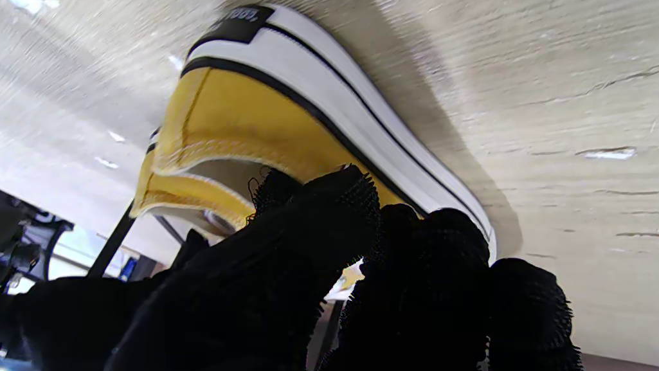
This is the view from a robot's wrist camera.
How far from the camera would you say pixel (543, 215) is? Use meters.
About 0.190 m

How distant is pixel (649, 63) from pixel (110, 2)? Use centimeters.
About 20.4 cm

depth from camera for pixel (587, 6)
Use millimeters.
About 96 mm

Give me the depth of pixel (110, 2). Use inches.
About 6.3 in

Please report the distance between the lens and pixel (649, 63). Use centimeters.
About 10.3 cm

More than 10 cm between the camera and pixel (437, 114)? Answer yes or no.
Yes

